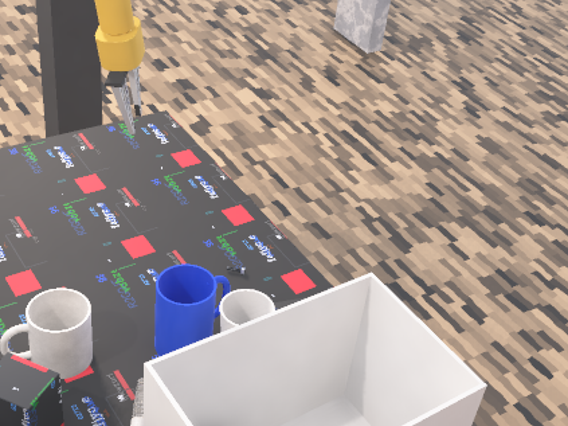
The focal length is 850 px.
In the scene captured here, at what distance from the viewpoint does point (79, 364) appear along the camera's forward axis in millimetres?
1129

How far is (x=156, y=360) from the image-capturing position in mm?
881

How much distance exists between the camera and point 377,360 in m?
1.058

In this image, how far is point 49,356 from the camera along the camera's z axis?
110.2 centimetres

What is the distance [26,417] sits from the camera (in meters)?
0.955

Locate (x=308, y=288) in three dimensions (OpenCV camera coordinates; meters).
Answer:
(0.037, 0.116, 1.314)

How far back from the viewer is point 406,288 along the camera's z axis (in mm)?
2570

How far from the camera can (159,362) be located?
88.2 centimetres

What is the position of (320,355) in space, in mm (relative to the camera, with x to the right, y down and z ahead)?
(45, 176, 1057)

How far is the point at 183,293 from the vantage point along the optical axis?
1.189 m

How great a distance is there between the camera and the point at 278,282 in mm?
1317
